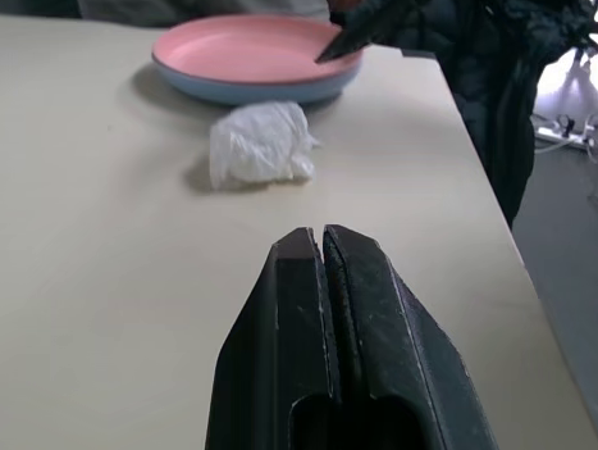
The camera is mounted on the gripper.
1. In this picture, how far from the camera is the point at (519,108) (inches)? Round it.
~35 inches
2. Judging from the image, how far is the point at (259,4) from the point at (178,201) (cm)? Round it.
~54 centimetres
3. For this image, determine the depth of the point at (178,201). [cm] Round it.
~29 centimetres
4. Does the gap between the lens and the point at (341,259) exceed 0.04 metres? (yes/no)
yes
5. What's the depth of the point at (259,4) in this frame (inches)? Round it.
~29 inches
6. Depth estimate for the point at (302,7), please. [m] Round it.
~0.73 metres
